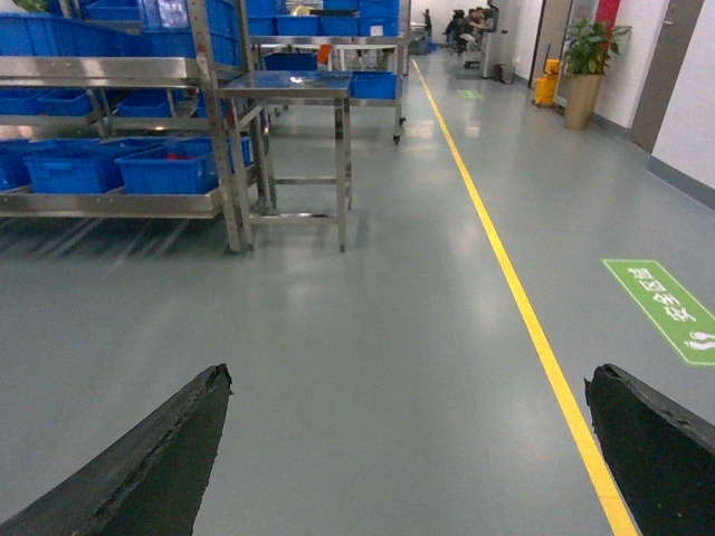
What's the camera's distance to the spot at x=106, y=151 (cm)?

234.2 centimetres.

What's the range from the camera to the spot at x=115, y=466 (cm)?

6.7 centimetres.

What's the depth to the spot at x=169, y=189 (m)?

1.981 metres.

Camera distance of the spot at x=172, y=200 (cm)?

197.5 centimetres.

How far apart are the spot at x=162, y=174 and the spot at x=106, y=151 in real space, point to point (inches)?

25.5 inches.

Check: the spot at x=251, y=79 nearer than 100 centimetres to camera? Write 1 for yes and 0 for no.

0

